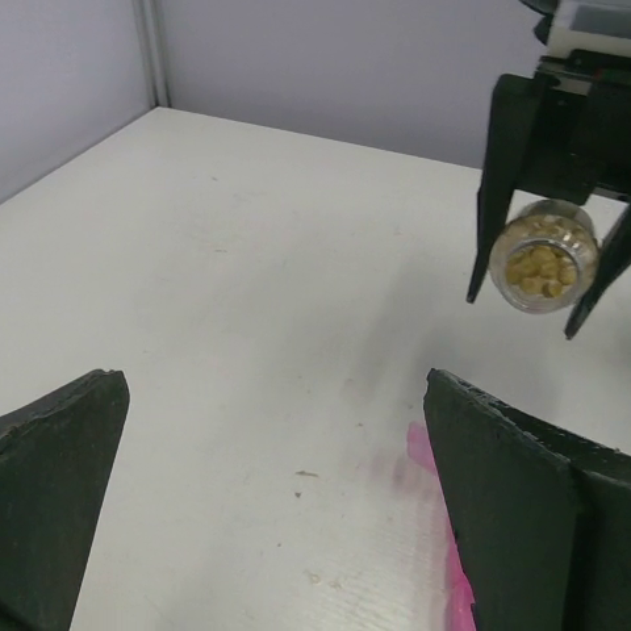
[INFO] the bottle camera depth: 0.239 meters
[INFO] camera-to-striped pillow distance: Not found
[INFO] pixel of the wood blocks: Not in view
